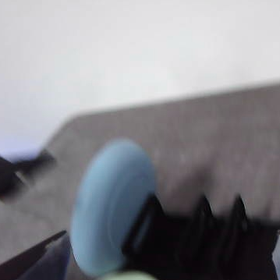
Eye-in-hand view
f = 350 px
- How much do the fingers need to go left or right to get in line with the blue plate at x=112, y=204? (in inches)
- 3.0 inches to the left
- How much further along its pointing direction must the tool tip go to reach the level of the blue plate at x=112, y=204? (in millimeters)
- Roughly 289 millimeters
